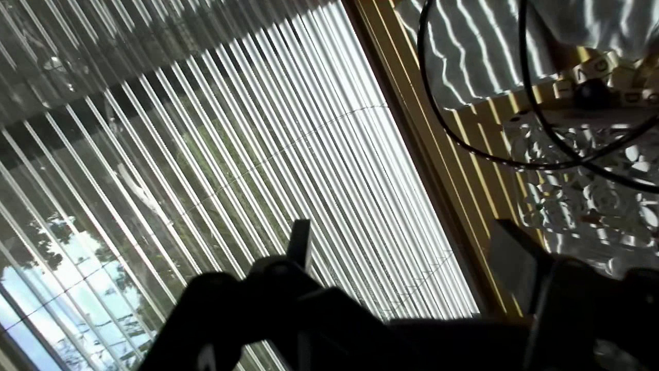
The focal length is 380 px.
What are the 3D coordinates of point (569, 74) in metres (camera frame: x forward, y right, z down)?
(0.402, 0.252, -0.121)

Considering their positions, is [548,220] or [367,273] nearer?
[548,220]

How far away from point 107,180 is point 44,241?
101 mm

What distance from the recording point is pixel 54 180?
46.6 centimetres

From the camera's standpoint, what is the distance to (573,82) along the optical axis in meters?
0.402

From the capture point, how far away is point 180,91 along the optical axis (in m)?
0.526

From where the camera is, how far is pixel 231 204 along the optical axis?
55.2cm

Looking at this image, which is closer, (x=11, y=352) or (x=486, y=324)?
(x=486, y=324)

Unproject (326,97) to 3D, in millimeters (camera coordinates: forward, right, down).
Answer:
(608, -10, -146)

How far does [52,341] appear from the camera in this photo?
0.470m

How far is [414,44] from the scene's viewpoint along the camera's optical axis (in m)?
0.533

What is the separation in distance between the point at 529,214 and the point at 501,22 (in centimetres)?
25.6

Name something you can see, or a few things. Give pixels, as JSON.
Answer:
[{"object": "black cable", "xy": [489, 156]}]

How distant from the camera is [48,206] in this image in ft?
1.522

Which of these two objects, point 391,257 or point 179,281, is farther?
point 391,257

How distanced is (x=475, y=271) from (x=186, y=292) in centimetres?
67.4

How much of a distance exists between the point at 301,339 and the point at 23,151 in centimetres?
51.3

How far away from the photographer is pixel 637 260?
42.6 cm
